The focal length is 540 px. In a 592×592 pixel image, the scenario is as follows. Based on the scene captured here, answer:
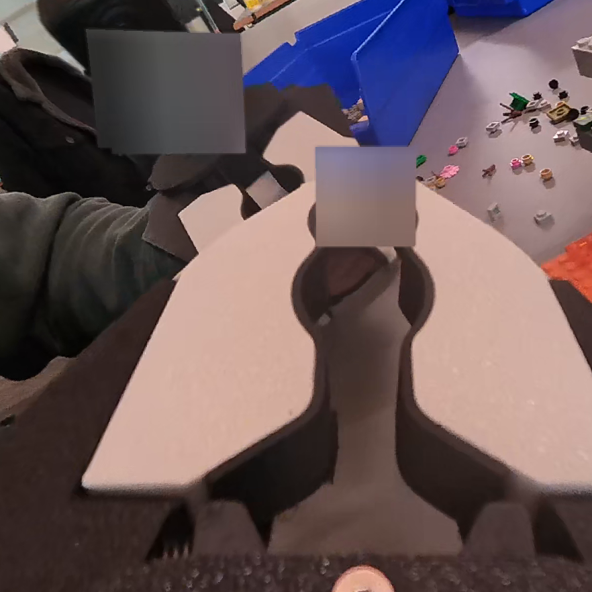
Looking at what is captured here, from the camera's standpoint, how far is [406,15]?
46.3 centimetres

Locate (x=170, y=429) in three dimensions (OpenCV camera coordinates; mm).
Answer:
(-15, 16, 75)

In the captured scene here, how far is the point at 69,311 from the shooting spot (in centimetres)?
43.6

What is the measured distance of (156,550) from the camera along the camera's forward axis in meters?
0.07

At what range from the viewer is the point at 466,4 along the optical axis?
25.70 inches

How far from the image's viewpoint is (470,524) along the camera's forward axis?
0.250ft

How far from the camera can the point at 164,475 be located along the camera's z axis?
0.230 feet

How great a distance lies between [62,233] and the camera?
0.45m

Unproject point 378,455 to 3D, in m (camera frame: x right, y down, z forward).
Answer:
(0.037, 0.064, 0.236)

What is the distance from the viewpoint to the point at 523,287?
3.52 inches

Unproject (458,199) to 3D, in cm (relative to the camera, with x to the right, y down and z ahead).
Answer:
(11.2, -6.8, 35.1)

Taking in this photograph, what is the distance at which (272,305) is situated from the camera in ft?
0.30
